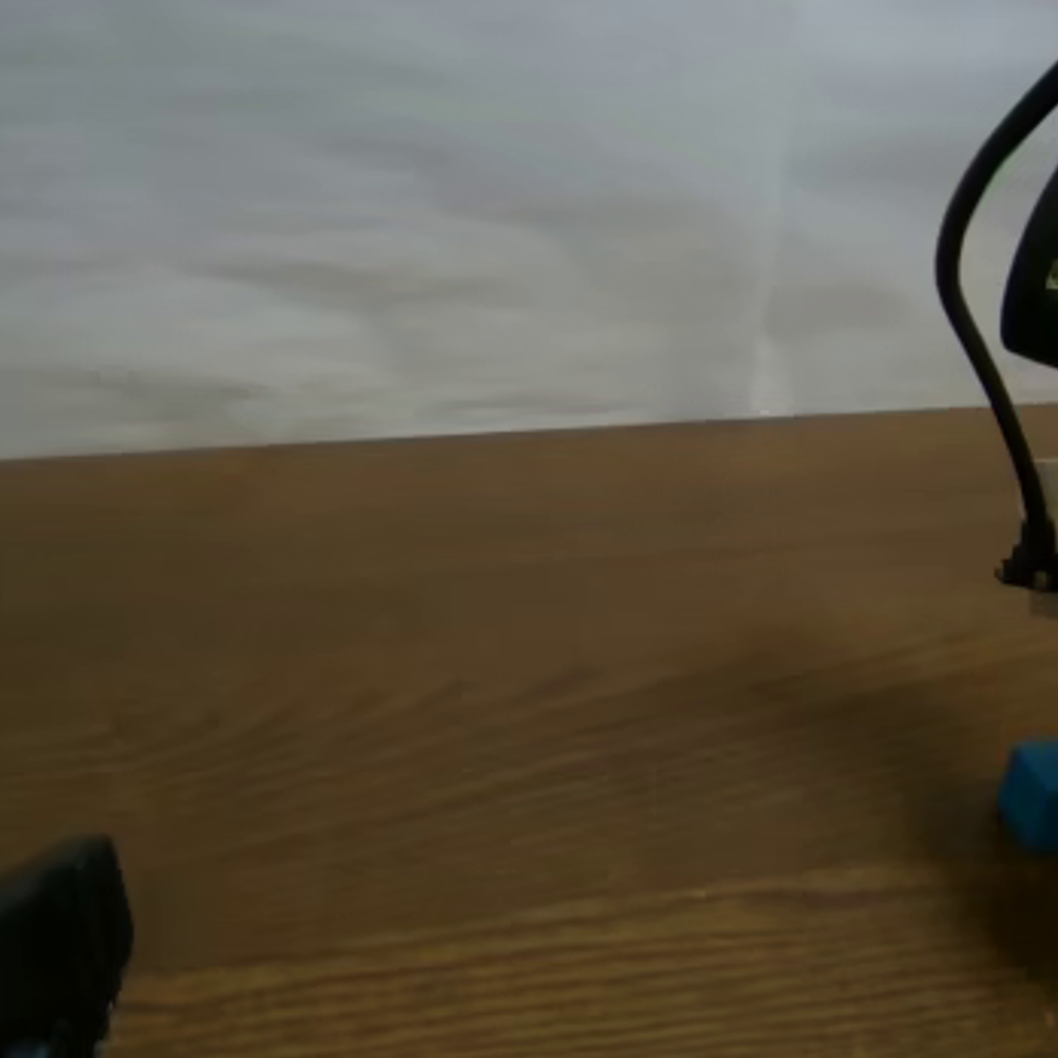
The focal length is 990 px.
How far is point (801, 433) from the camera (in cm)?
66.5
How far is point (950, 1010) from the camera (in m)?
0.289
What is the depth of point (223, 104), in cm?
52.5
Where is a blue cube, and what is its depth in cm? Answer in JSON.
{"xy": [1050, 788], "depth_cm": 33.8}
